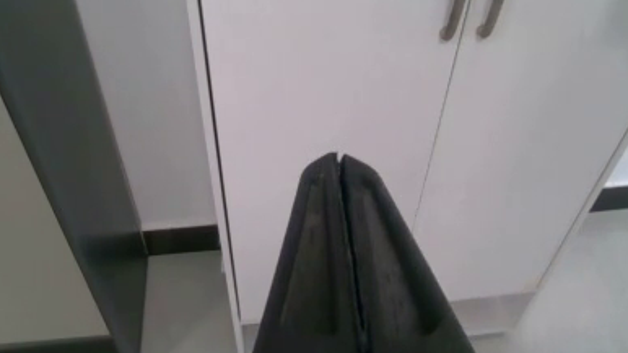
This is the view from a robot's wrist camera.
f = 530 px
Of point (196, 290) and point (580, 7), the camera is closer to point (580, 7).
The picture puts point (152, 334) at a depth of 96 centimetres.
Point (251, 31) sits 47 centimetres from the camera.
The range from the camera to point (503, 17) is 51 centimetres.
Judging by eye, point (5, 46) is 48 centimetres from the camera.
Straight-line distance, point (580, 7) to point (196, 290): 79 centimetres.
